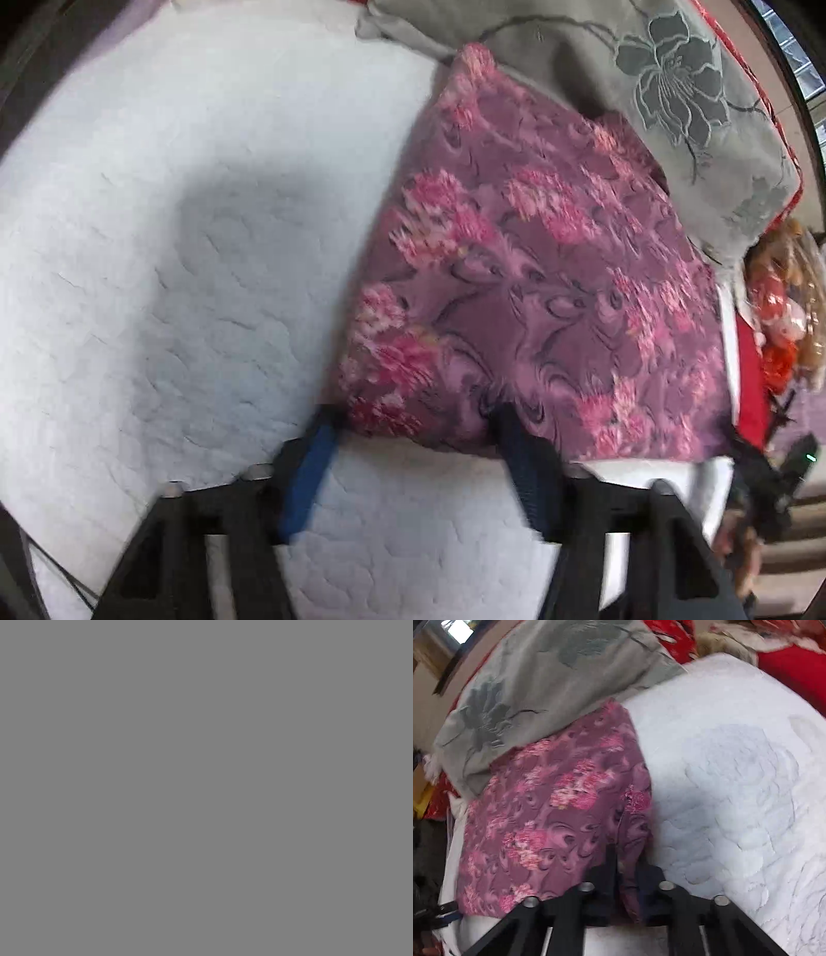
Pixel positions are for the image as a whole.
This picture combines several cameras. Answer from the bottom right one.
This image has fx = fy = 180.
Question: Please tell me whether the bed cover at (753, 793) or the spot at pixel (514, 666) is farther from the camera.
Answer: The spot at pixel (514, 666).

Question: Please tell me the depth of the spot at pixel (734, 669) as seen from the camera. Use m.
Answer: ~0.196 meters.

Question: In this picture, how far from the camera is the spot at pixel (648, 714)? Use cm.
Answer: ~20.9 centimeters.

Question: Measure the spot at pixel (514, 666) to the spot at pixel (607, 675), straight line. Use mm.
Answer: ~170 millimeters.

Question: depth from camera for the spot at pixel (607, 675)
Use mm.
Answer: ~251 millimeters.

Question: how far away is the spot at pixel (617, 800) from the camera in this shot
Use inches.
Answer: ~5.6 inches.

